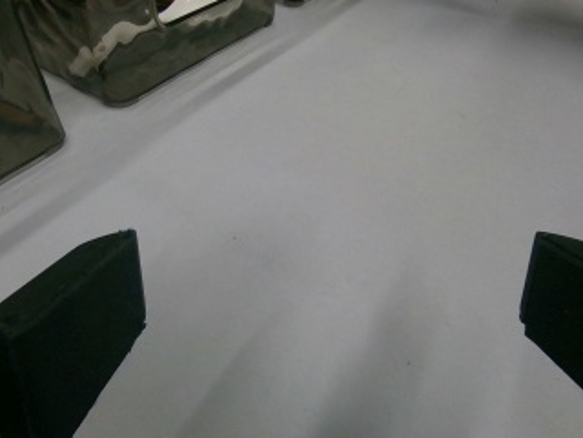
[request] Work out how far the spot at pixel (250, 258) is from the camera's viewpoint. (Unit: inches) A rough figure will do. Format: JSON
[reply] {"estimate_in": 6}
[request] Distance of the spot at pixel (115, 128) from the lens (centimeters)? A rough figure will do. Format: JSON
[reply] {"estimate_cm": 20}
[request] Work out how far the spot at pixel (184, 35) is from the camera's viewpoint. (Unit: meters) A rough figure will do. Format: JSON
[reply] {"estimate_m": 0.22}
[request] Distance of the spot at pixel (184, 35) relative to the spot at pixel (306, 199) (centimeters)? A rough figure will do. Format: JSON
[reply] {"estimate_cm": 12}
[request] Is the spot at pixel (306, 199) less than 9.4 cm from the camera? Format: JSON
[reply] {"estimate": false}
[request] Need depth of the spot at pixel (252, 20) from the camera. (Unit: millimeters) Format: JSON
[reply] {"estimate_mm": 270}
